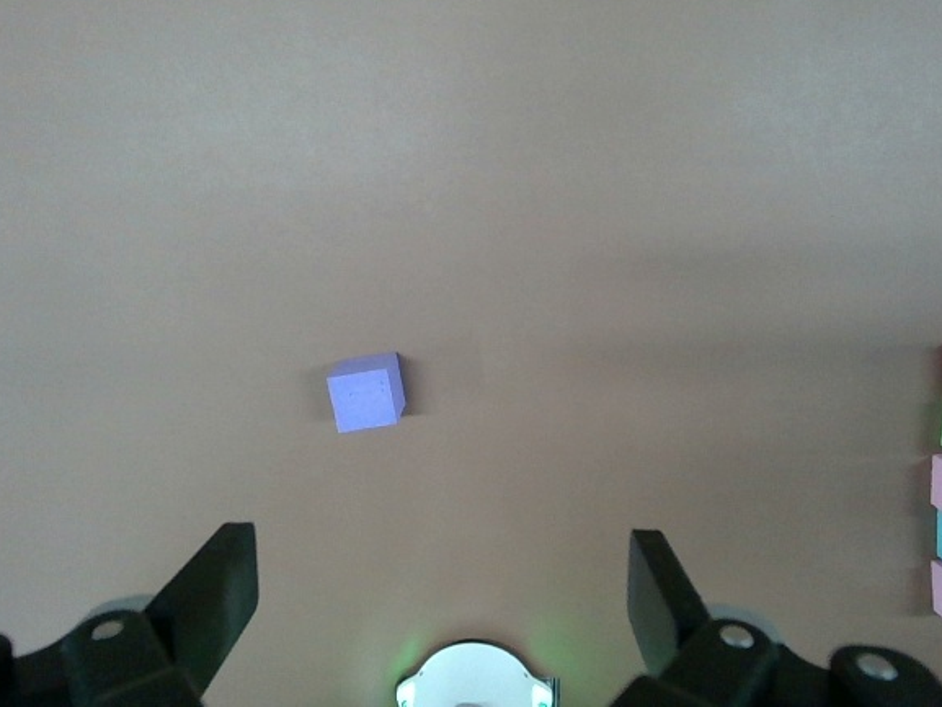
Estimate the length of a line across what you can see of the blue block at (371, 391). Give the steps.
Real span ≈ 6.9 cm
Edges: (332, 398), (402, 386)
Span in pixels = √((402 − 332)² + (398 − 386)²) = 71 px
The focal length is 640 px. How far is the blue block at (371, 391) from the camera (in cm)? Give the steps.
Depth = focal length × real span / span in pixels = 640 × 6.9 / 71 = 62.2 cm
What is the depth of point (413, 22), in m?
0.60
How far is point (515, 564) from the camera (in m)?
0.73
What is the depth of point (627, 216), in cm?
63.6
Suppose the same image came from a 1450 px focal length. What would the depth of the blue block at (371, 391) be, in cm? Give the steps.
Depth = focal length × real span / span in pixels = 1450 × 6.9 / 71 = 140.9 cm
